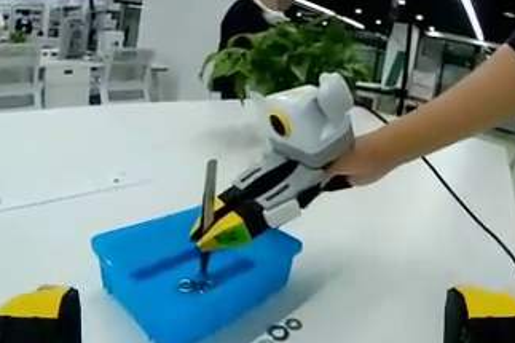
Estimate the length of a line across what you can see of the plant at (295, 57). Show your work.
Actual size ≈ 36.7 cm
Opposite edges: (203, 65), (356, 52)
Size in the image = √((356 - 203)² + (65 - 52)²) = 154 px
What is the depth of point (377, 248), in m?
0.414
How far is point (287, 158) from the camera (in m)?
0.344
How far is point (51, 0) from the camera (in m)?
4.791
